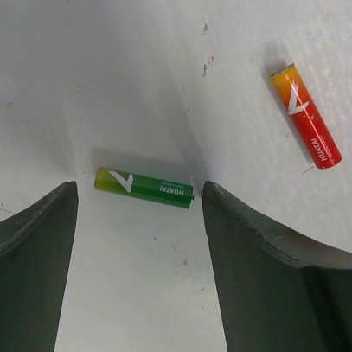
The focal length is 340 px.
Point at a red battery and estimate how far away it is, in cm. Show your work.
Position in the image: (305, 115)
Edge pixels: (281, 71), (331, 167)
Size in pixels = √((331 − 281)² + (167 − 71)²) = 108 px
True size ≈ 4.3 cm
Distance from the camera = focal length × true size / size in pixels = 340 × 4.3 / 108 = 13.5 cm
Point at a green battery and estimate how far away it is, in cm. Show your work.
Position in the image: (143, 188)
Edge pixels: (95, 177), (193, 197)
Size in pixels = √((193 − 95)² + (197 − 177)²) = 100 px
True size ≈ 4.4 cm
Distance from the camera = focal length × true size / size in pixels = 340 × 4.4 / 100 = 15.0 cm
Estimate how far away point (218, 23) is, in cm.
13.1
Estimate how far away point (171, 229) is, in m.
0.159
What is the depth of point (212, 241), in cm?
12.9
